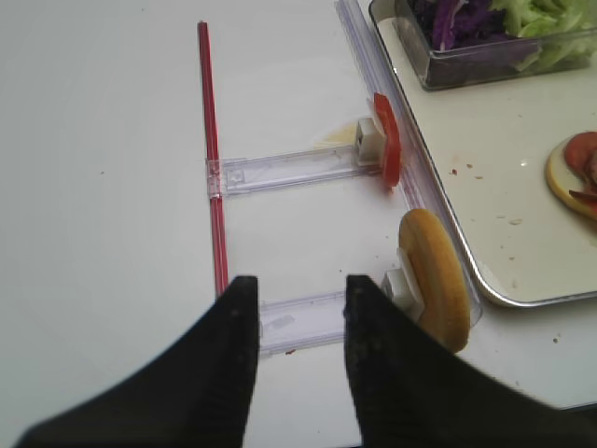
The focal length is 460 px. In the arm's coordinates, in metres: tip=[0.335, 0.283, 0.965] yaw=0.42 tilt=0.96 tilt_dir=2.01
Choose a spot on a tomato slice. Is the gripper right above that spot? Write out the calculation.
Tomato slice: at (390, 161)
Spot straight below the gripper: (307, 426)
Offset right in the picture ≈ 0.068 m
Offset up in the picture ≈ 0.182 m
Picture right, in the arm's axes = (cos(yaw), sin(yaw)) = (cos(0.42), sin(0.42)) = (0.913, 0.408)
Picture up, in the arm's axes = (-sin(yaw), cos(yaw)) = (-0.408, 0.913)
Move = offset right · picture right + offset up · picture up = 0.068 · (0.913, 0.408) + 0.182 · (-0.408, 0.913) = (-0.012, 0.194) m
Target = tip + move = (0.335, 0.283) + (-0.012, 0.194) = (0.323, 0.477) m
Length of the move = √((-0.012)² + 0.194²) = 0.194 m
Lined up (within 0.02 m)? 0.194 ≥ 0.02, so no
